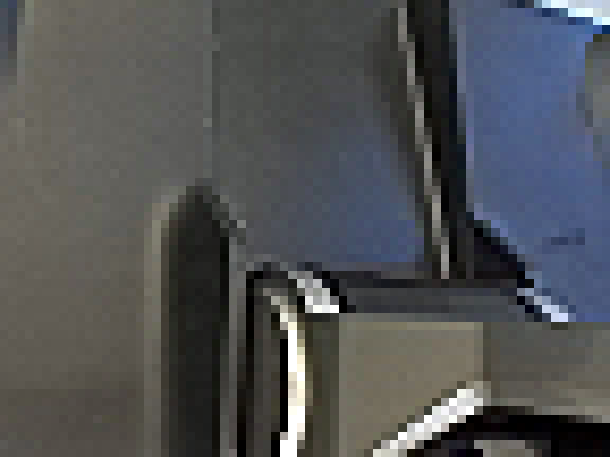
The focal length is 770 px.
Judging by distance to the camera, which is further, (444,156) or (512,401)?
(444,156)

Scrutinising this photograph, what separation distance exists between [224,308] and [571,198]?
1.068 feet

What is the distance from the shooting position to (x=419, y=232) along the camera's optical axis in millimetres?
580

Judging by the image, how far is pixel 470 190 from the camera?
0.569 m

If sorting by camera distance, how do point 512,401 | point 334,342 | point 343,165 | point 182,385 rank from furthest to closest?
point 343,165
point 182,385
point 334,342
point 512,401

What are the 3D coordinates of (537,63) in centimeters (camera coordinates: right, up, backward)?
(17.9, 12.9, -62.9)

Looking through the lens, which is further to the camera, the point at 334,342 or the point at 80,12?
the point at 80,12

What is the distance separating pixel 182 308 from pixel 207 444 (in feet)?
0.241

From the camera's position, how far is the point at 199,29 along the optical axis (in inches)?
18.93

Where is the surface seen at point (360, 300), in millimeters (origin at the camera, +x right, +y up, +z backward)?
(26, -36, -393)

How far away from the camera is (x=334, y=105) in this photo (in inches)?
22.62

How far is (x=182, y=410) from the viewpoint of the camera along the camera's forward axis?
0.408m

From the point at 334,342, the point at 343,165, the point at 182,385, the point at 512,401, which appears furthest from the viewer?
the point at 343,165

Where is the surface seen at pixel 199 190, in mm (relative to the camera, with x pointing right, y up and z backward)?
(-63, 23, -449)

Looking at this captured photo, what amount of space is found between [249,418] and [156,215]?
0.127 m

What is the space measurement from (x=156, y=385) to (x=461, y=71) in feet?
1.094

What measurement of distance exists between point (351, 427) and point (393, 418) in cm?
2.0

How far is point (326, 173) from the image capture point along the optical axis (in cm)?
55.2

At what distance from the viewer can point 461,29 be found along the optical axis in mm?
600

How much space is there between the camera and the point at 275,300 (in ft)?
1.276

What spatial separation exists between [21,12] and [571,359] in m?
0.342

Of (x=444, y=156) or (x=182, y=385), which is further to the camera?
(x=444, y=156)

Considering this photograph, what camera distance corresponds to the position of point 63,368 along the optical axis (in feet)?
1.296
